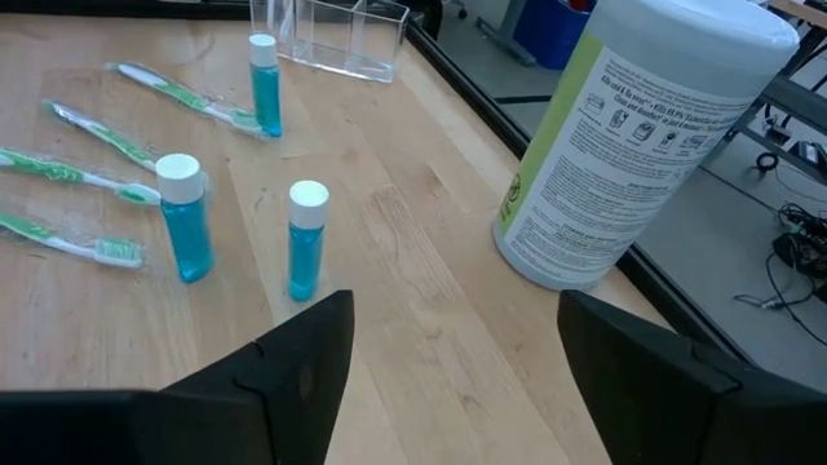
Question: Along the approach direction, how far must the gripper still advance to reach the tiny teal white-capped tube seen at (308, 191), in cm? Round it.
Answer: approximately 14 centimeters

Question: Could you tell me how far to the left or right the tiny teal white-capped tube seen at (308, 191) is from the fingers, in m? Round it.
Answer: left: 0.07 meters

